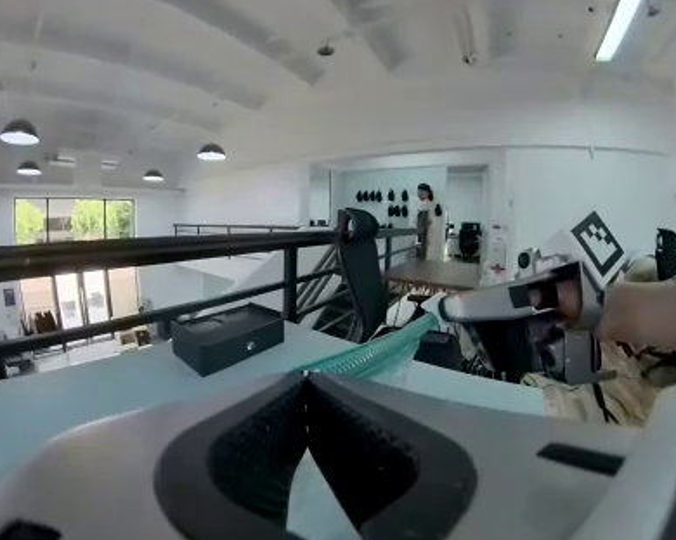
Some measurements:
Which is nearer in depth, the spot at (252, 402) or the spot at (115, 113)? The spot at (252, 402)
Give the depth of the spot at (123, 386) relative to the camera. Use centimeters. A rough figure will do. About 39 centimeters
At what distance from the camera does the spot at (368, 80) appear in centimeters? A rough figure will do. About 373 centimeters
The spot at (195, 194) is how far from the camera in centimeters? A rough figure will do. About 595 centimeters
